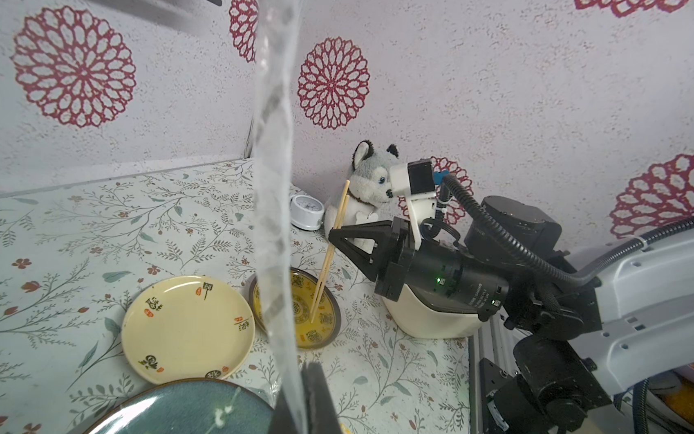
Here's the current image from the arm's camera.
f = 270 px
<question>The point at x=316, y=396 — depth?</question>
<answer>Estimated at 7.2 centimetres.</answer>
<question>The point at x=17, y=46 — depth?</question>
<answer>Estimated at 31.6 centimetres.</answer>
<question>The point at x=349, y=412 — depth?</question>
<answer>Estimated at 33.9 centimetres.</answer>
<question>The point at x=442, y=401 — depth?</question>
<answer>Estimated at 42.4 centimetres.</answer>
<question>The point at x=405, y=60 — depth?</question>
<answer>Estimated at 66.6 centimetres.</answer>
